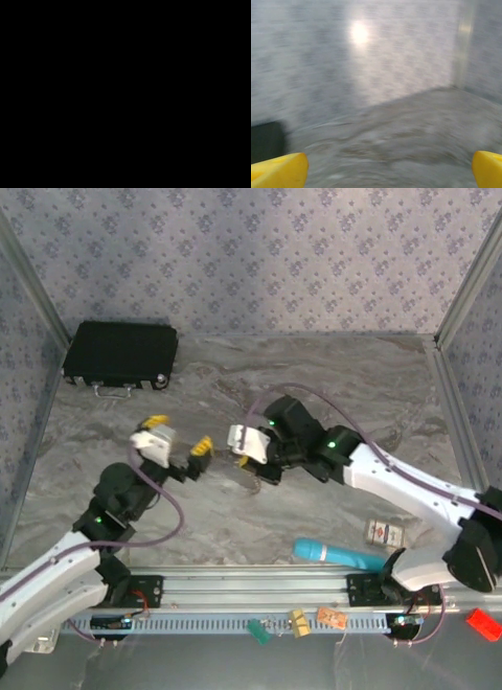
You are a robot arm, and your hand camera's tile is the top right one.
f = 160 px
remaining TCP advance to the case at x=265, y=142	248mm.
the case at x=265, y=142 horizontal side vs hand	Left.
